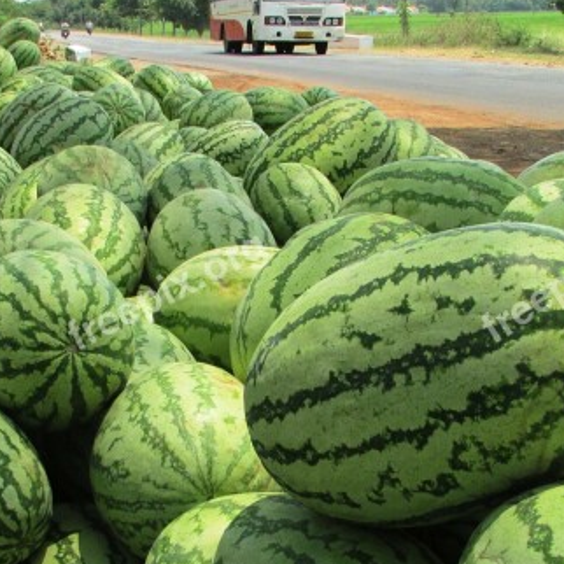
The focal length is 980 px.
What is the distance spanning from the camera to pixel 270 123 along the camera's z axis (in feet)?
18.4

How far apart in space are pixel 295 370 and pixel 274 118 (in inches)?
157

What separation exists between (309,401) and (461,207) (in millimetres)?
1263

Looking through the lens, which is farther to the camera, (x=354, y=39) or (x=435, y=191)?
(x=354, y=39)

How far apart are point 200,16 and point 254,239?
222ft

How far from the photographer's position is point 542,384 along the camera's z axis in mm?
1618

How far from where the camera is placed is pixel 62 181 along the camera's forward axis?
375cm

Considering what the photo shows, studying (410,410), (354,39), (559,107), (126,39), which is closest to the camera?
(410,410)

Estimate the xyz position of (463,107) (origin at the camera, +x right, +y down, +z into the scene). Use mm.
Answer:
(2879, -2770, 16169)

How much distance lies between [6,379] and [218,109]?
3346mm

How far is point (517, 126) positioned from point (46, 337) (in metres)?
12.1

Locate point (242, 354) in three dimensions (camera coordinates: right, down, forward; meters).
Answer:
(-0.10, 0.18, 2.49)

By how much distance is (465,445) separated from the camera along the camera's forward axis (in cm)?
163

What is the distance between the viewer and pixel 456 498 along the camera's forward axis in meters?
1.69

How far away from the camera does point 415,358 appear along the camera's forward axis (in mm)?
1655

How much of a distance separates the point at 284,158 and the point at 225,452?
6.31 ft

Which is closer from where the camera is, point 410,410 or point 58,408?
point 410,410

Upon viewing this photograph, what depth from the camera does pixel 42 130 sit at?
14.8 ft

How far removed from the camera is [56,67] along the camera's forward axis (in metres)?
6.79

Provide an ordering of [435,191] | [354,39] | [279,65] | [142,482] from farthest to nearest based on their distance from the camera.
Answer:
1. [354,39]
2. [279,65]
3. [435,191]
4. [142,482]

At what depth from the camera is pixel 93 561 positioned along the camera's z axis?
2.23 metres

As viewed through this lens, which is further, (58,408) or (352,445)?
(58,408)

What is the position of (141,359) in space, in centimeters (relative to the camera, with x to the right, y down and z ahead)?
(-38, 21, 264)
